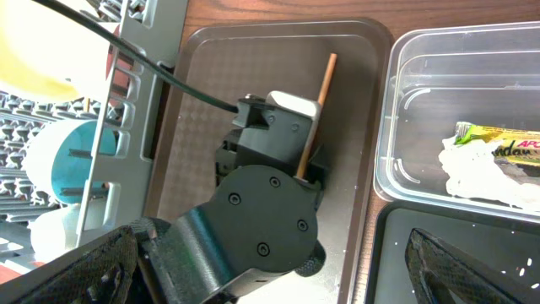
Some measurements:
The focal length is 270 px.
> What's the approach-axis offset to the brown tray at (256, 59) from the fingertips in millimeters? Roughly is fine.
approximately 324 millimeters
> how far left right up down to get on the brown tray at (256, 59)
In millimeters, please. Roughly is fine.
left by 18 millimeters; up by 29 millimeters
